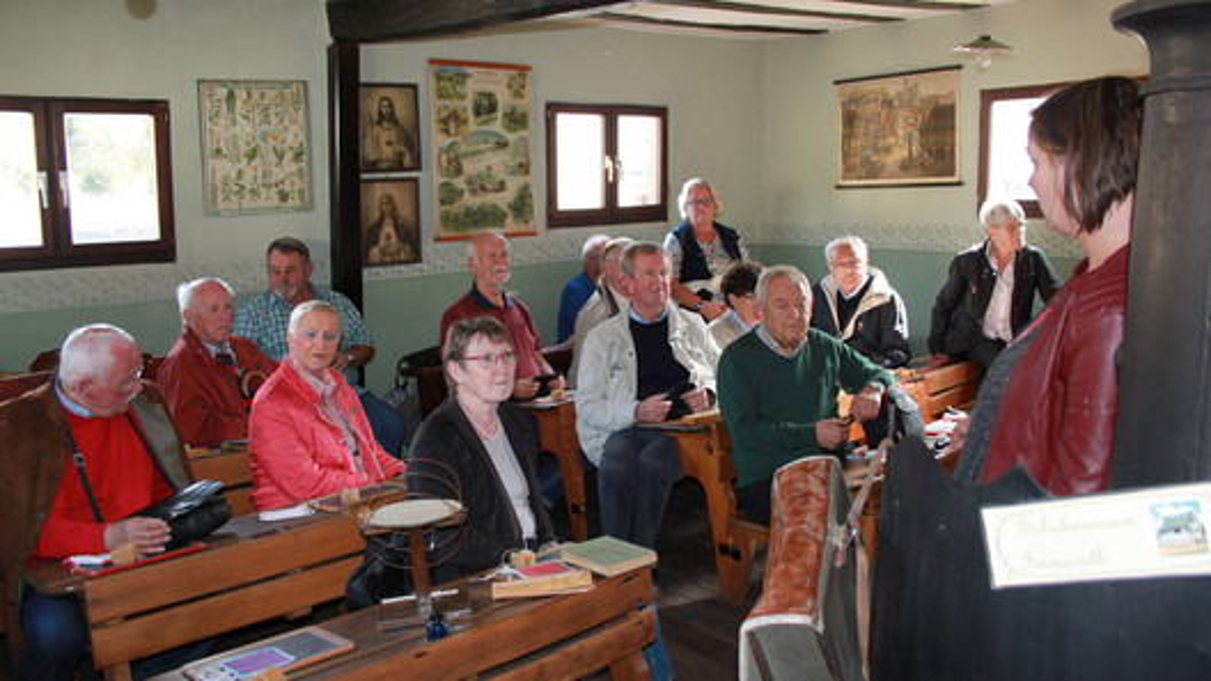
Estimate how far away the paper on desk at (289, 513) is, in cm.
347.5
